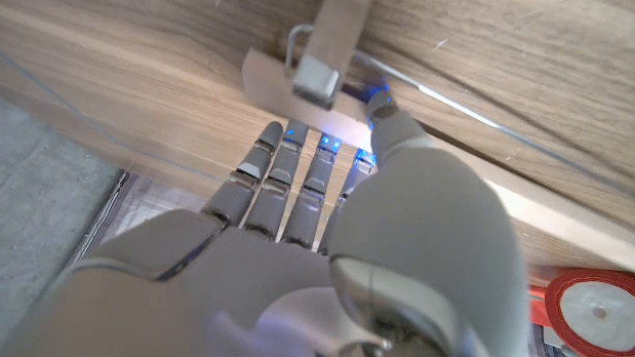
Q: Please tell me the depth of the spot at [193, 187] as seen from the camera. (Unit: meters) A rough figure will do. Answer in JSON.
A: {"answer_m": 0.55}
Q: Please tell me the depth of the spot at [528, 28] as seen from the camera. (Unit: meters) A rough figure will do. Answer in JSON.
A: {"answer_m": 0.09}
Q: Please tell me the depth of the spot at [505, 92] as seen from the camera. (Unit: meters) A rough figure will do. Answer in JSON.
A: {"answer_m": 0.11}
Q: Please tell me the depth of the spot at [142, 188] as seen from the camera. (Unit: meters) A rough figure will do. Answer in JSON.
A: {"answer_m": 0.66}
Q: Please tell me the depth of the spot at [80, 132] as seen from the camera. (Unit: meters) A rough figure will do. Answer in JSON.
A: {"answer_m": 0.45}
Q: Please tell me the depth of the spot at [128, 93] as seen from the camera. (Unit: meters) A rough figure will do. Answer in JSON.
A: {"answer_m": 0.24}
